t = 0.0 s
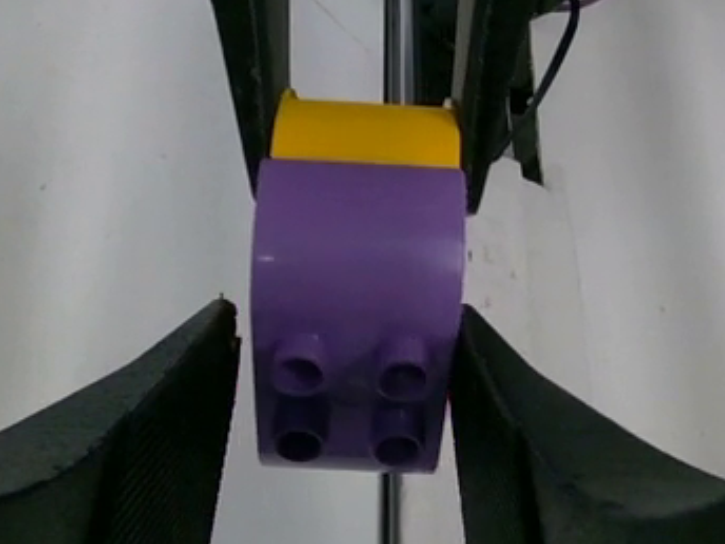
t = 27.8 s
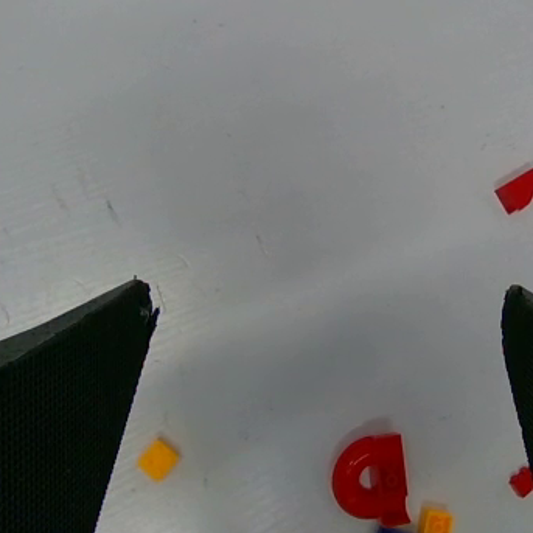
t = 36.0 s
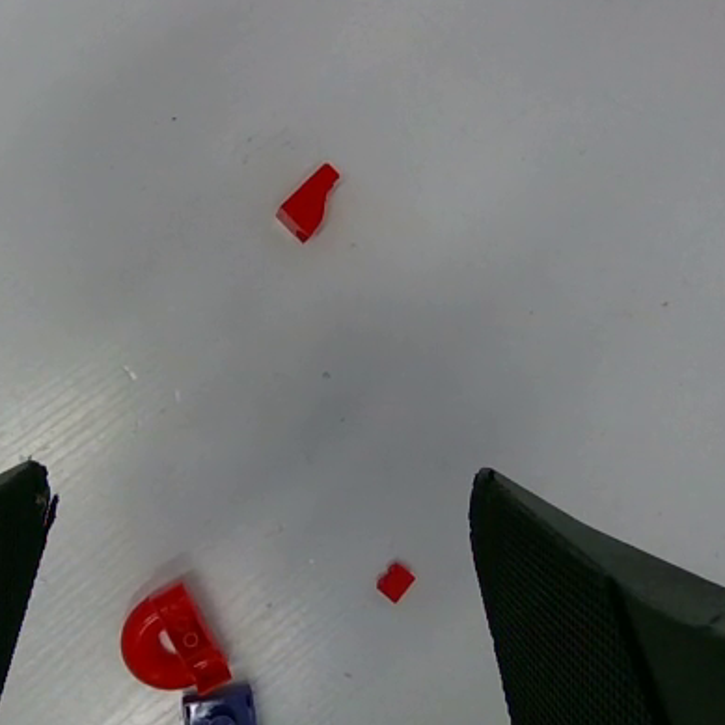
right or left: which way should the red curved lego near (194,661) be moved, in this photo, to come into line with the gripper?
Right.

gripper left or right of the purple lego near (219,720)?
Right.

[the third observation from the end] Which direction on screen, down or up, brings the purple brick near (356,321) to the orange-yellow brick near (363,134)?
Up.

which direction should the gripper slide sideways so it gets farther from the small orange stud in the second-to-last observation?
Left.

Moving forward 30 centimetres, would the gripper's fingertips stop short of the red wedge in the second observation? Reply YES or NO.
NO.

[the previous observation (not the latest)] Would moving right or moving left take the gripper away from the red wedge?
Left.

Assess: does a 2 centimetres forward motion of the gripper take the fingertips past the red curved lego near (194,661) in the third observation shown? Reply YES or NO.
NO.

